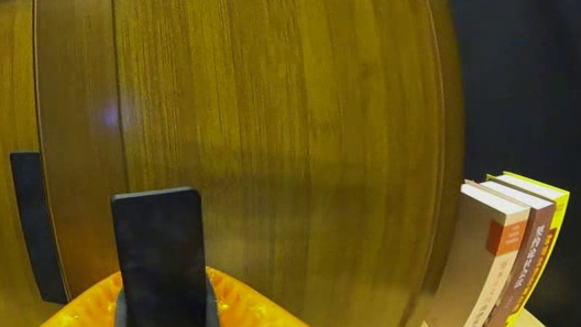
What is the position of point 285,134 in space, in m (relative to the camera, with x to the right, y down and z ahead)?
(-0.002, -0.016, 0.180)

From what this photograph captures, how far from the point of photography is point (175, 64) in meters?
0.14

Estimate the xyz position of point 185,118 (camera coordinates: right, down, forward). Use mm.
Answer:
(-46, -23, 150)

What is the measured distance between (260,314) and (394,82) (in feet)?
0.58

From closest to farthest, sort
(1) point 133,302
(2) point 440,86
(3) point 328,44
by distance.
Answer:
1. (1) point 133,302
2. (3) point 328,44
3. (2) point 440,86

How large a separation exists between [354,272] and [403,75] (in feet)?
0.50

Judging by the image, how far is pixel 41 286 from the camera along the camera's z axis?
223 millimetres

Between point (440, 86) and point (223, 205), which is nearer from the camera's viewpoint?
point (223, 205)

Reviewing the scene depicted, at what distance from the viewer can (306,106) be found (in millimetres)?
185

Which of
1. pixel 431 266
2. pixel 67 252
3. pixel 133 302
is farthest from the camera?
pixel 431 266

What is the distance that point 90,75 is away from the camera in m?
0.12

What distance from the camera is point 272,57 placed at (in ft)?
0.55

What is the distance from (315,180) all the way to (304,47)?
81mm

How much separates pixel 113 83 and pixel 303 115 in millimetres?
98

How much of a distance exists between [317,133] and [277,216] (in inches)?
2.12

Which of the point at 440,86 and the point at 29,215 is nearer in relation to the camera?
the point at 29,215

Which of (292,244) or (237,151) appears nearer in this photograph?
(237,151)

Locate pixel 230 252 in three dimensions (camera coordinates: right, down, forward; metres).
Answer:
(-0.028, 0.052, 0.176)

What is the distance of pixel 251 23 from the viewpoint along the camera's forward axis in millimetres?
158

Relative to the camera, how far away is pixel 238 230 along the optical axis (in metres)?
0.17

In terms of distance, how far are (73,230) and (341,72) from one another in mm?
169

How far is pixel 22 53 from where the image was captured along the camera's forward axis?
0.21m

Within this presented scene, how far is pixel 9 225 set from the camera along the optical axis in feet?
0.79
